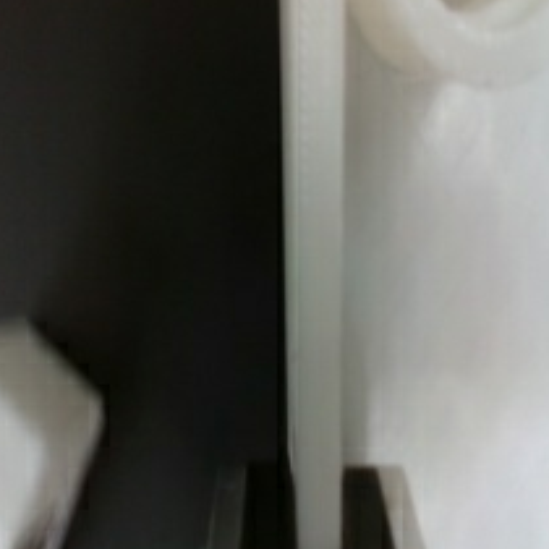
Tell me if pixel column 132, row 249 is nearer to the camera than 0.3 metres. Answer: Yes.
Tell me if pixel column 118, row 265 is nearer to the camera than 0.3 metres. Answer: Yes.
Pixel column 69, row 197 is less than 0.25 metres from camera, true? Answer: Yes.
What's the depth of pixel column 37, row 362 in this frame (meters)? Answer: 0.133 metres.
